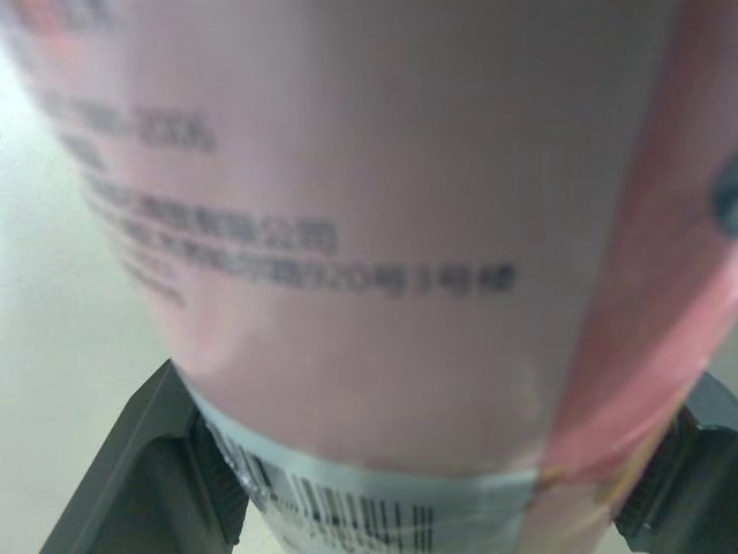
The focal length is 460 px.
How far is the tube located at (381, 231) away from the spot at pixel (241, 506), in millimetres?

Around 56 millimeters.

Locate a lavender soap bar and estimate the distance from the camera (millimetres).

Not in the image.

